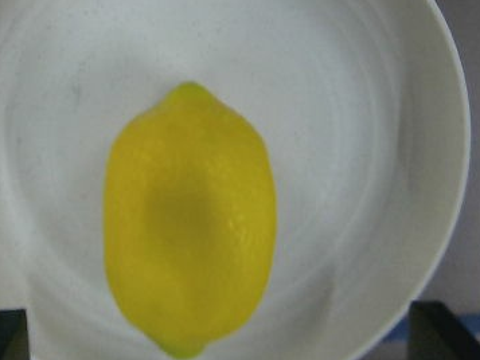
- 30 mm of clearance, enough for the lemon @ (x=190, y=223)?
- no
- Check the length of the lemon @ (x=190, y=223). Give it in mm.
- 96 mm
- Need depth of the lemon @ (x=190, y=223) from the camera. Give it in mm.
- 189 mm
